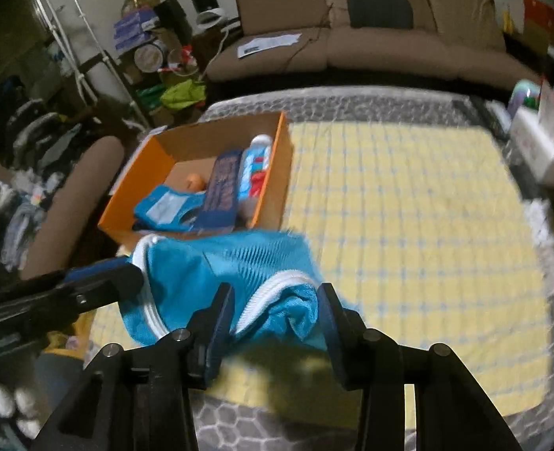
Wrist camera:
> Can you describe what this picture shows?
A black gripper is at a piece of blue fabric with white trim on a table with a yellow checked cover, near an orange box holding several items, with a brown couch and clutter in the background.
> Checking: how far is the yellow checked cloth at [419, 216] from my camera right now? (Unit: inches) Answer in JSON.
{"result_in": 12.3}
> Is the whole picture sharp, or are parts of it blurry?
Parts of it are blurry, including the background and the left edge.
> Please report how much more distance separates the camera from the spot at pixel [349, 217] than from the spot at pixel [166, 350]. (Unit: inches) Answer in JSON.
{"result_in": 10.8}
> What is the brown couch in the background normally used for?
It is normally used for sitting or lounging on.
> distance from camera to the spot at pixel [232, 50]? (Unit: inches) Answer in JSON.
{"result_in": 40.5}
